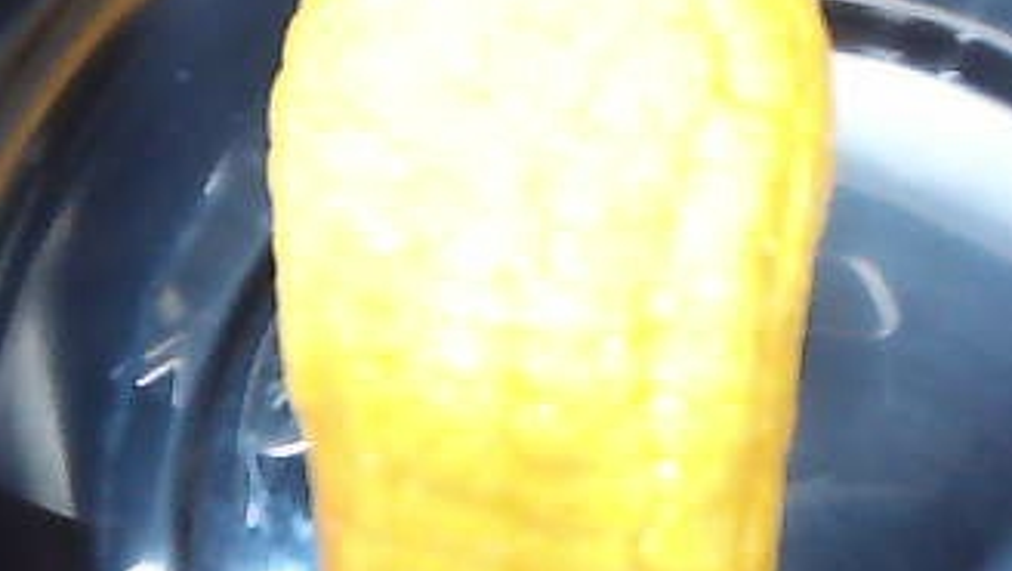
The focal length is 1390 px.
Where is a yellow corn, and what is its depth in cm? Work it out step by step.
Location: (556, 452)
Opposite edges: (310, 456), (788, 456)
Apparent size = 788 - 310 = 478 px
Physical size: about 3.4 cm
Depth = focal length * physical size / apparent size = 1390 * 3.4 / 478 = 9.9 cm
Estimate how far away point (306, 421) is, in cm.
9.7
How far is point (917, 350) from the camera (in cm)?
18.2
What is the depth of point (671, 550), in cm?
9.4
